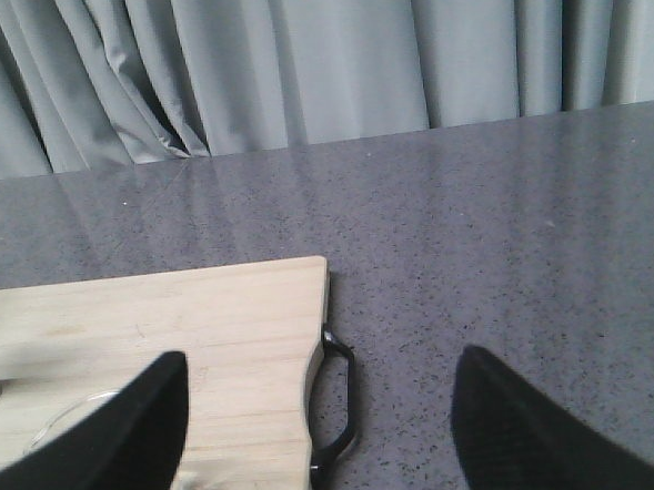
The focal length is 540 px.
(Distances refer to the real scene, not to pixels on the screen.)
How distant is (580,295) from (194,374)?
0.249 meters

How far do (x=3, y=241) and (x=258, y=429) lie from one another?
0.449 m

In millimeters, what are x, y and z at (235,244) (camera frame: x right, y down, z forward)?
(-83, -1, 497)

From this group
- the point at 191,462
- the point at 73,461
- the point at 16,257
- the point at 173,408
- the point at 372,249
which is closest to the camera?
the point at 73,461

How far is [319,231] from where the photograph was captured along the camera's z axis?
0.496m

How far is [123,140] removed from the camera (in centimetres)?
74.6

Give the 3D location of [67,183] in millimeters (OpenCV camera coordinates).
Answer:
(-341, -81, 720)

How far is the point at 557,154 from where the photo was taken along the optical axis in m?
0.559

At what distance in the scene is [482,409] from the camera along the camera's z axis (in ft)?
0.322

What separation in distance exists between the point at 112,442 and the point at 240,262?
0.390m

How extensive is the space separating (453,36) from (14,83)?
22.50 inches

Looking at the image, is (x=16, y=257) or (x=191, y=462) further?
(x=16, y=257)

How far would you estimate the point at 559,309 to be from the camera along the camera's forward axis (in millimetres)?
348

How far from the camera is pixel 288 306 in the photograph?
365 millimetres

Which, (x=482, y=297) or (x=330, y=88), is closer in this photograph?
(x=482, y=297)

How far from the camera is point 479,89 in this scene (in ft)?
2.197

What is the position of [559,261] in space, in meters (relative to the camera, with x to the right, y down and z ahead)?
(0.168, 0.012, 0.395)

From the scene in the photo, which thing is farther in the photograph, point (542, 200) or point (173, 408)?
point (542, 200)

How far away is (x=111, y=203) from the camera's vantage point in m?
0.633

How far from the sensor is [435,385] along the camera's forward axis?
30.8cm

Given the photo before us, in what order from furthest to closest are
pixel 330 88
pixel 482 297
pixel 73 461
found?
1. pixel 330 88
2. pixel 482 297
3. pixel 73 461

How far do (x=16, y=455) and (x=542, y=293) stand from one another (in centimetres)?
32.5

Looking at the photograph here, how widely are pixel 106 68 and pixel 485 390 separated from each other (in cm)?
69.3
